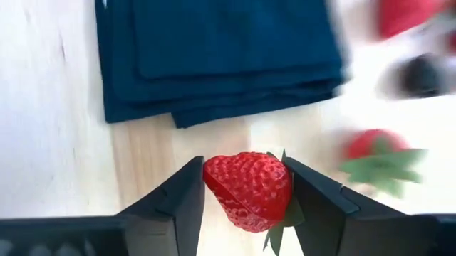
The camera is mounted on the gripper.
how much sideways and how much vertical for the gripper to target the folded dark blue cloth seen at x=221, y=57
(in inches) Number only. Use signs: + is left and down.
[0.5, -1.9]

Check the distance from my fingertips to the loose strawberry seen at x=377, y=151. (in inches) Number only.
3.1

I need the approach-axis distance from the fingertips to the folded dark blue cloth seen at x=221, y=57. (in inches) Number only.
1.4

